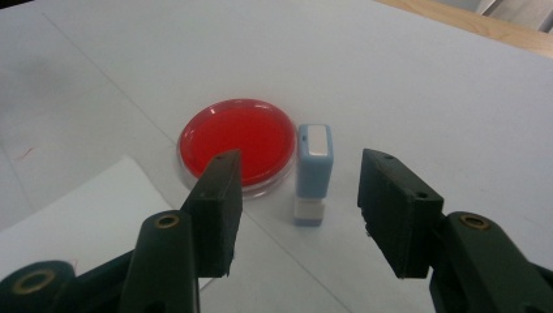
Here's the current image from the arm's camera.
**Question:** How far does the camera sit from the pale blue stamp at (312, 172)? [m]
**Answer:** 0.13 m

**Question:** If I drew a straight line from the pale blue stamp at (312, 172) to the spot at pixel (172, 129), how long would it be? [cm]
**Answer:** 13 cm

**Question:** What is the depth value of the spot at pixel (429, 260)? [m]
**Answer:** 0.07 m

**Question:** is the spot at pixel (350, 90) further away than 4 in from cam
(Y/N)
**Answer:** Y

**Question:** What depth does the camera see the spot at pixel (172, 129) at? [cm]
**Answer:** 21 cm

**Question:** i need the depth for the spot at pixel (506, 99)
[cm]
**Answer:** 23 cm

